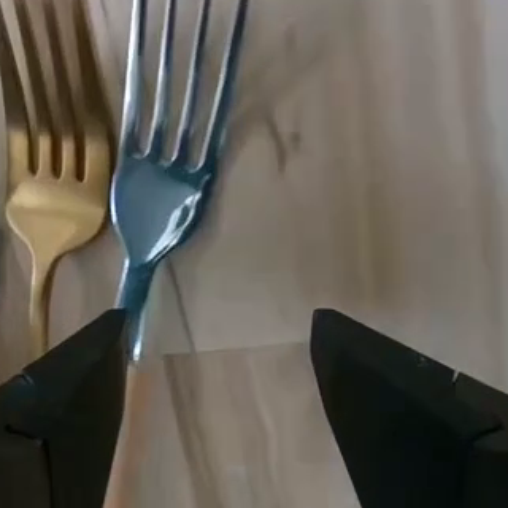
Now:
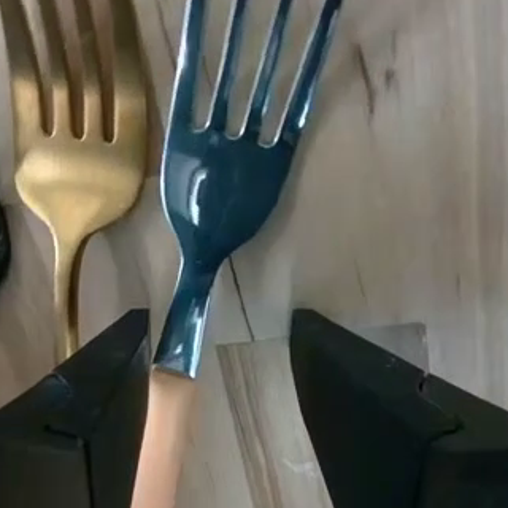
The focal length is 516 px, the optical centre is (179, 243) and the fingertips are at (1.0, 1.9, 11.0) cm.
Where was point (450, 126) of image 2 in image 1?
[341, 172]
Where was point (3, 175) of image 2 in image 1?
out of view
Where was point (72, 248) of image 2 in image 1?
[46, 266]
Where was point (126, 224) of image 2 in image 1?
[93, 251]
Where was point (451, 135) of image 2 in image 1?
[342, 179]
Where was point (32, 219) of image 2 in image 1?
[16, 241]
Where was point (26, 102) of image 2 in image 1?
[18, 148]
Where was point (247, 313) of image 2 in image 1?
[188, 326]
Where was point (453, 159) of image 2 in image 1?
[345, 196]
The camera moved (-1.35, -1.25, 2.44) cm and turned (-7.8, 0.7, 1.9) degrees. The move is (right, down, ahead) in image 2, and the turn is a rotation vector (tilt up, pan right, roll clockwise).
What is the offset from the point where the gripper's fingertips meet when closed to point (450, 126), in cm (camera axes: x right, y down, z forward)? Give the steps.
Match in image 1: (341, 172)
Lens distortion: small
With the camera's turn undone = (341, 172) rotated by (7.8, -0.7, -1.9) degrees = (335, 94)
Shift in x = 335 - 450 = -115 px
Pixels from centre = 335 - 179 = 156 px
Depth = (focal length · move right - pixels from centre · move ahead) / shift = (516 · (-1.35) - 156 · 2.44) / (-115) = (-696.6 - 380.64) / (-115) = -1077.24 / (-115) = 9.4 cm
Right of the camera = (x - centre x) · depth / focal length = (450 - 179) · 9.4 / 516 = 4.9 cm
Down from the camera = (y - centre y) · depth / focal length = (126 - 243) · 9.4 / 516 = -2.1 cm
Offset = (right, down, depth) - fingertips = (4.9, -2.1, 9.4) - (1.0, 1.9, 11.0) = (3.9, -4.0, -1.6) cm
Between the fingers? no
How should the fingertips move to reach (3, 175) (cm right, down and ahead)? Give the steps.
Match in image 1: out of view, so can't triangulate
Depth ≈ 10.7 cm
Right of the camera = (x - centre x) · depth / focal length = (3 - 179) · 10.7 / 516 = -3.6 cm
Down from the camera = (y - centre y) · depth / focal length = (175 - 243) · 10.7 / 516 = -1.4 cm
Offset = (right, down, depth) - fingertips = (-3.6, -1.4, 10.7) - (1.0, 1.9, 11.0) = (-4.6, -3.3, -0.3) cm
Between the fingers? no
